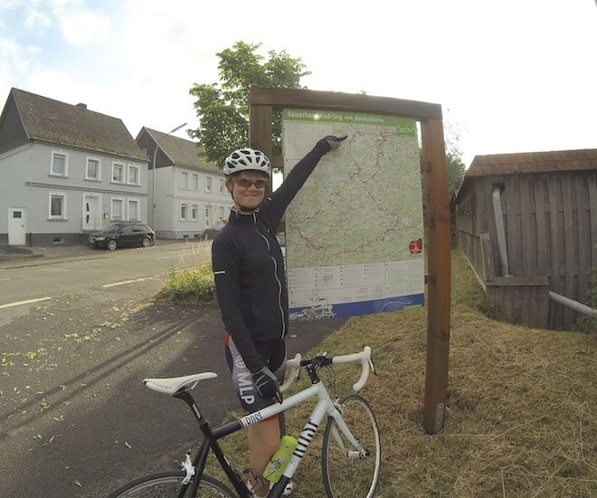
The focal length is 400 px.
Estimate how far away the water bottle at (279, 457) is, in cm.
215.4
